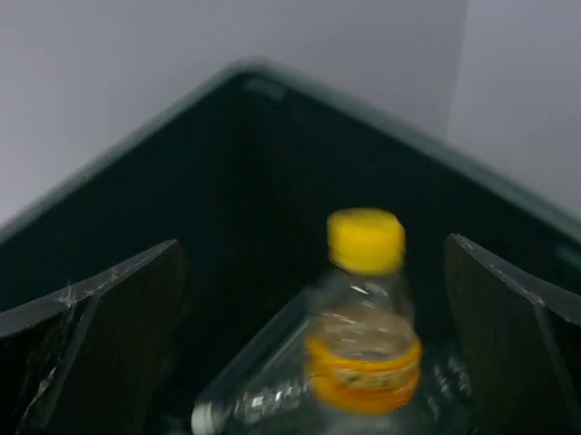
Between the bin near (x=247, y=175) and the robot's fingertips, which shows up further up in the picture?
The bin near (x=247, y=175).
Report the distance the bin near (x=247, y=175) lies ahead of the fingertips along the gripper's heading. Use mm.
187 mm.
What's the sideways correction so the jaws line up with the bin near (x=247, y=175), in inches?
Left by 2.6 in.
